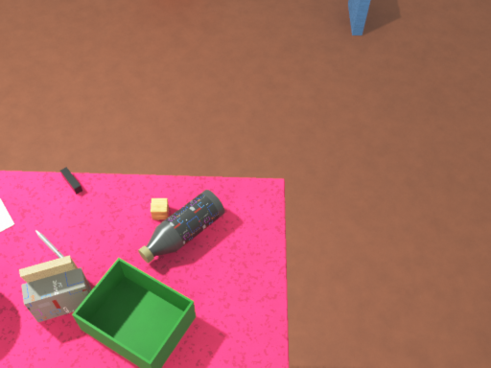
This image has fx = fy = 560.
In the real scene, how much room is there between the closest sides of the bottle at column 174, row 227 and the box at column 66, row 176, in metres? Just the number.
0.19
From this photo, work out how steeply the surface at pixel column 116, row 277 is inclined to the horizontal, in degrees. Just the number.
89
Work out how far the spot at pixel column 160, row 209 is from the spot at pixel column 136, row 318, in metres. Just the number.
0.21
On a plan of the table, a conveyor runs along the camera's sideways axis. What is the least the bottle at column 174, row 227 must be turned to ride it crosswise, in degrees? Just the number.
44
